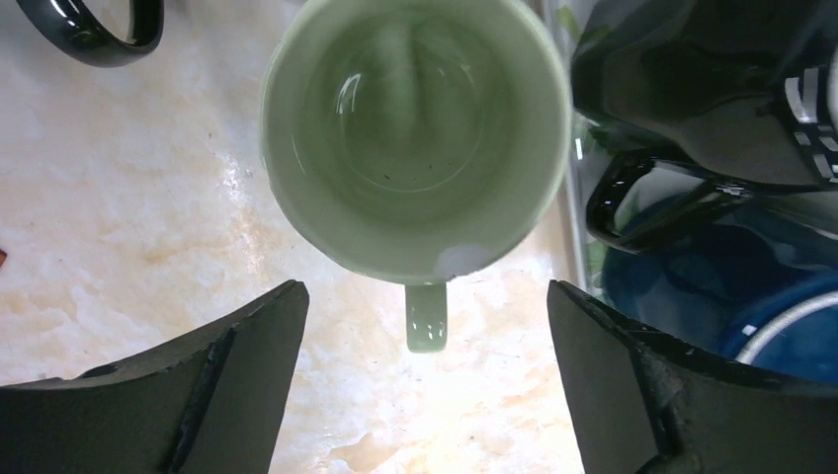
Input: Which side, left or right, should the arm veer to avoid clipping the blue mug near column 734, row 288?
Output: Left.
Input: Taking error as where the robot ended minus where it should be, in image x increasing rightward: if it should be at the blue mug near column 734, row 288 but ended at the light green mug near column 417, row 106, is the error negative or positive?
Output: Negative.
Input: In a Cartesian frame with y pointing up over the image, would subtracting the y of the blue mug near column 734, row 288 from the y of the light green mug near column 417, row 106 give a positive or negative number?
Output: Positive.
